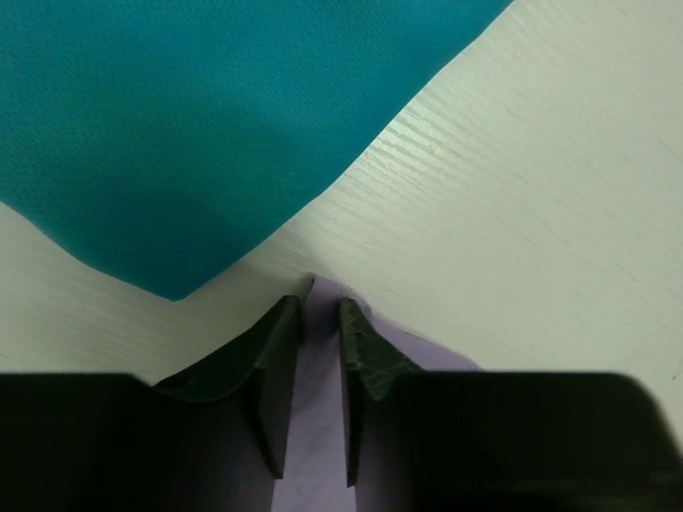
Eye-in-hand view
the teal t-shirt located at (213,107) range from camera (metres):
0.10
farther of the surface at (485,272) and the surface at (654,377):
surface at (654,377)
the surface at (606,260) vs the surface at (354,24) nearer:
surface at (354,24)
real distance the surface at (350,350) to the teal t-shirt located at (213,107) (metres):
0.07
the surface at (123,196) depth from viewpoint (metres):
0.10
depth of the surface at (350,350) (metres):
0.10
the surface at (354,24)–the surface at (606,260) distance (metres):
0.15
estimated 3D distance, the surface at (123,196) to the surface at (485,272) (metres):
0.13
